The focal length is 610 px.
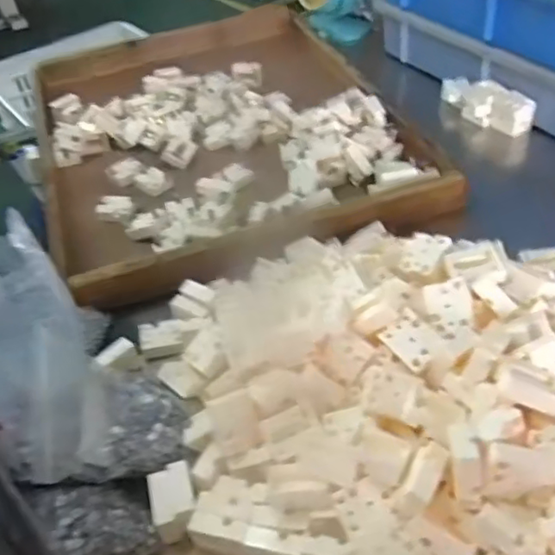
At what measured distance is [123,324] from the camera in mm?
540

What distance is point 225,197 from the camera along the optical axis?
0.605 meters

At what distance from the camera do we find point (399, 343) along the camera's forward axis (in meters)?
0.395

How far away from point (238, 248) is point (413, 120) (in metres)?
0.454

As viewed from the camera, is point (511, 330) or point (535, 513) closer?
point (535, 513)

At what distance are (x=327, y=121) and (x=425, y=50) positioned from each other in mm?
229

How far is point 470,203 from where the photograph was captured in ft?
2.630

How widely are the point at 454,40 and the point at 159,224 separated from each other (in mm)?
434

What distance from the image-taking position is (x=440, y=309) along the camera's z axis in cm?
40.5

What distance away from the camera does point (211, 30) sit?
93.6cm

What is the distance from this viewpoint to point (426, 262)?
45.1cm

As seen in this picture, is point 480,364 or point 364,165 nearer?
point 480,364

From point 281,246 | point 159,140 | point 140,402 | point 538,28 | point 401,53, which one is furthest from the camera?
point 401,53

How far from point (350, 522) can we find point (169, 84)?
0.631 meters

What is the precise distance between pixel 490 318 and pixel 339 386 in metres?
0.108

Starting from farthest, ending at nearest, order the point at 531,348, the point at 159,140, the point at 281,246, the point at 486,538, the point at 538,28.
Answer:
the point at 159,140 > the point at 538,28 > the point at 281,246 > the point at 531,348 > the point at 486,538

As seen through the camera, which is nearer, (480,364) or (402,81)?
(480,364)

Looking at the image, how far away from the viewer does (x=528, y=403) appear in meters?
0.342

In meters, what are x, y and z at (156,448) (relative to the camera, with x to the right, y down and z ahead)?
(-0.081, 0.114, 0.409)

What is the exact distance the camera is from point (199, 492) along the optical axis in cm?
39.0

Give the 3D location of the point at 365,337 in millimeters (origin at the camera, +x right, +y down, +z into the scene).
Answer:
(58, 39, 404)

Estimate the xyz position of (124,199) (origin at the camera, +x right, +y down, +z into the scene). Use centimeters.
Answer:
(-16.2, -8.2, 64.7)

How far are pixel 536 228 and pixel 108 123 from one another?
534 mm
